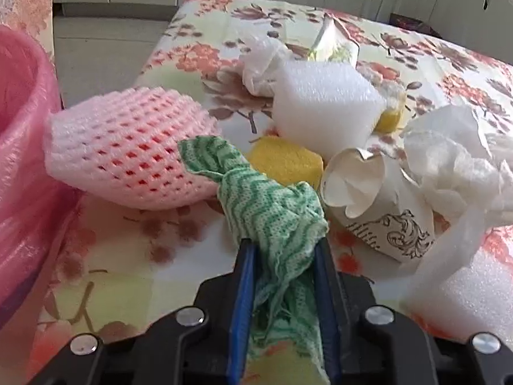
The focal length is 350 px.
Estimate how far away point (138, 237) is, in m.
0.203
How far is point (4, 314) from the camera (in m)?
0.145
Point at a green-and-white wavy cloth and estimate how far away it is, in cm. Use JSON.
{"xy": [285, 219], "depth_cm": 12.2}
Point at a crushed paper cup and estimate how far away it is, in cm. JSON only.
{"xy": [367, 191], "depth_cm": 20.4}
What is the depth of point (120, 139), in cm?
16.3
